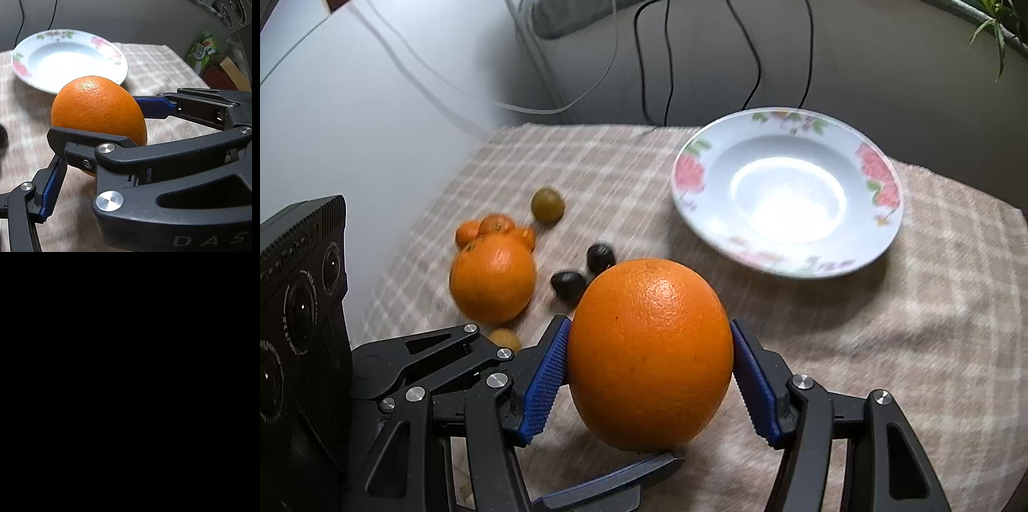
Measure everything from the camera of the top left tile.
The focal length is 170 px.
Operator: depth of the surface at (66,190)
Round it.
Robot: 14 cm.
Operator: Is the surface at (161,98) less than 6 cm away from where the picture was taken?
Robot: Nope.
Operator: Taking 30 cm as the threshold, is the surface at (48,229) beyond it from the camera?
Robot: Nope.
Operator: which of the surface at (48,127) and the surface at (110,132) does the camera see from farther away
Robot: The surface at (48,127).
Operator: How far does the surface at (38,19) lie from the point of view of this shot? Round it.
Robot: 31 cm.
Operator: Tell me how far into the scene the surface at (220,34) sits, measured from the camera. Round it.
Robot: 76 cm.
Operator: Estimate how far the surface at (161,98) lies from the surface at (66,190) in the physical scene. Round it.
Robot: 12 cm.
